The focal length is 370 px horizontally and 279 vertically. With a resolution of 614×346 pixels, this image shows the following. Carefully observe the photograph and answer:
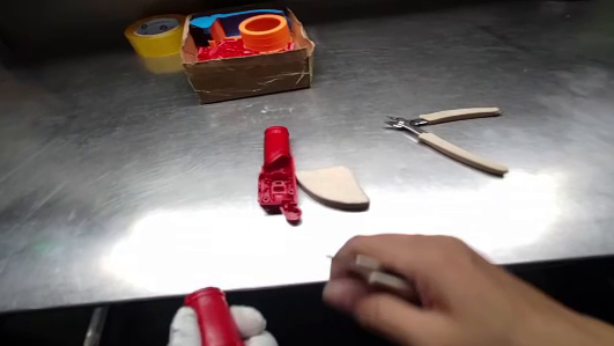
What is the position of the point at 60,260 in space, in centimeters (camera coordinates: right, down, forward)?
(-21.1, 9.6, 33.9)

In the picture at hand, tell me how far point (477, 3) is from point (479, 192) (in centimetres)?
51.1

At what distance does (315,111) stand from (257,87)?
8.5cm

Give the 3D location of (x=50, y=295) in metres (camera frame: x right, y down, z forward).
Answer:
(-0.201, 0.123, 0.321)

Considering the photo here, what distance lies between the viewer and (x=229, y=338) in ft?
0.888

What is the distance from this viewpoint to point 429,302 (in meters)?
0.234

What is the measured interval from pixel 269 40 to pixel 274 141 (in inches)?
9.22

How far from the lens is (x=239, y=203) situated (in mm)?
365

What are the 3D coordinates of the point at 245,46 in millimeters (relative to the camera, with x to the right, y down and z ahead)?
(-91, -250, 514)

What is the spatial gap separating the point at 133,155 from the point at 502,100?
42.2 centimetres

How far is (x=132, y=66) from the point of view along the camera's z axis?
544mm

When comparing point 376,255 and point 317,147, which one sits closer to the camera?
point 376,255

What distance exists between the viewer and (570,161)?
37.4 centimetres

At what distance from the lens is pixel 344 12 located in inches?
22.93

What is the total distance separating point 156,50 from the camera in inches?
21.41

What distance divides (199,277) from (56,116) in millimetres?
342

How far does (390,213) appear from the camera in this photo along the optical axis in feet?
1.151

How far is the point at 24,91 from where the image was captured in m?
0.507

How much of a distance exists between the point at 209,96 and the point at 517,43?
43.6 cm
